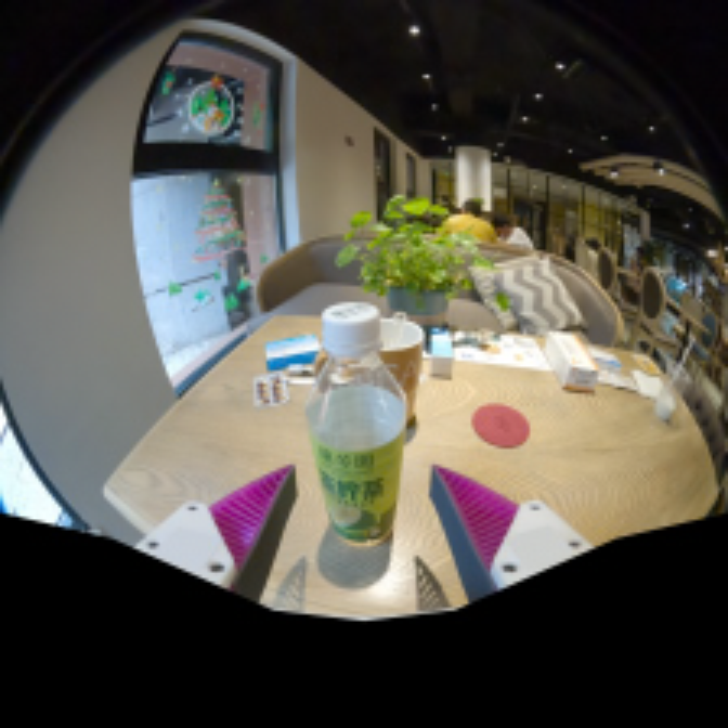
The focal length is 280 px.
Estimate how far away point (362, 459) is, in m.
0.159
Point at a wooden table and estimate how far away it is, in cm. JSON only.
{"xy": [196, 456], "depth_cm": 31.6}
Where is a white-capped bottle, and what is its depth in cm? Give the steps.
Position in the image: (359, 430)
Opposite edges: (310, 422), (404, 422)
Apparent size = 404 − 310 = 94 px
Physical size ≈ 5.5 cm
Depth = focal length × physical size / apparent size = 280 × 5.5 / 94 = 16.4 cm
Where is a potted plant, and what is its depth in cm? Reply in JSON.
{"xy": [414, 255], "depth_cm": 49.1}
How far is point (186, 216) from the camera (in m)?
0.943
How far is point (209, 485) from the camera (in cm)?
27.8
